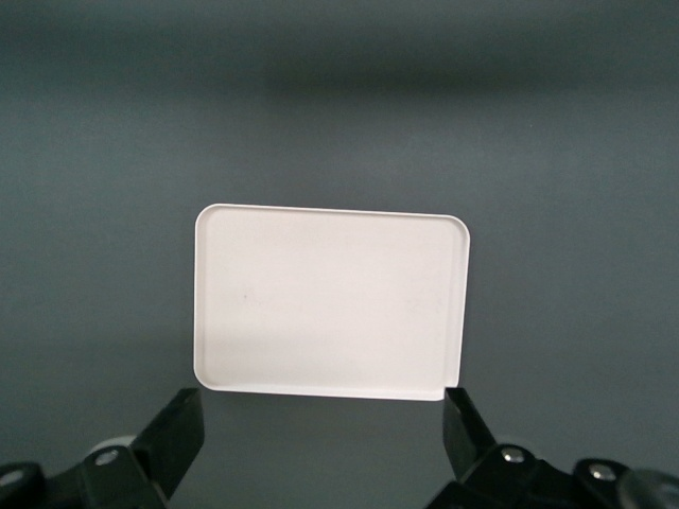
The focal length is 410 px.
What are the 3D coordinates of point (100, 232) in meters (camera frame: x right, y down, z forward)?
(-0.338, -0.031, 0.562)

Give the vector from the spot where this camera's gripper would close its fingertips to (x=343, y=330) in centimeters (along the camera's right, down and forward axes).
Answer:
(0.8, 5.3, 42.5)

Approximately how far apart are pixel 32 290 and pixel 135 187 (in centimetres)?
20.9

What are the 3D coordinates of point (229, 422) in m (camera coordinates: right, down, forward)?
(-0.167, 0.245, 0.594)

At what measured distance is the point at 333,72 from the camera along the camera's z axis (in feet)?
1.79

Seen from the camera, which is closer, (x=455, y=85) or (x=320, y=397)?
(x=455, y=85)

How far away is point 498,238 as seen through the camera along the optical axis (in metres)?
0.57

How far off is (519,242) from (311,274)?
11.62 inches

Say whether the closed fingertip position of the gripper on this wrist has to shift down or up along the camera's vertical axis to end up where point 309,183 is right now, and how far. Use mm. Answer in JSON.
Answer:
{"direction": "up", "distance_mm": 151}

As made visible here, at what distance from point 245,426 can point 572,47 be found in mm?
702

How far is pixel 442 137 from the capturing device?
21.91 inches

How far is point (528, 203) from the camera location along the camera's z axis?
1.863ft

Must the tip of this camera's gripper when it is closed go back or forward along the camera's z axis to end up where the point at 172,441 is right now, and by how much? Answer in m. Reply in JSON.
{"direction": "back", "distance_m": 0.035}

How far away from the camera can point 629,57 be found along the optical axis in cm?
55.1

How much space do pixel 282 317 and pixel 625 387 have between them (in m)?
0.52

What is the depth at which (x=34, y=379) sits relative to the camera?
0.58m

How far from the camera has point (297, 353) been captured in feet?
1.91

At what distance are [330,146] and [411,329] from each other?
0.913 ft

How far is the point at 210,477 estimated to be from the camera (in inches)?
23.75

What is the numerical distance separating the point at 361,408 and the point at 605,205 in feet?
1.49

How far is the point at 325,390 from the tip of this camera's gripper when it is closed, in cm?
45.7

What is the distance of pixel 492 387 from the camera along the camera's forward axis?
595 mm

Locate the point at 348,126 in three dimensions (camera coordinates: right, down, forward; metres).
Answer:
(0.006, -0.174, 0.553)

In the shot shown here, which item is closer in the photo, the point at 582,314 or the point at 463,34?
the point at 463,34
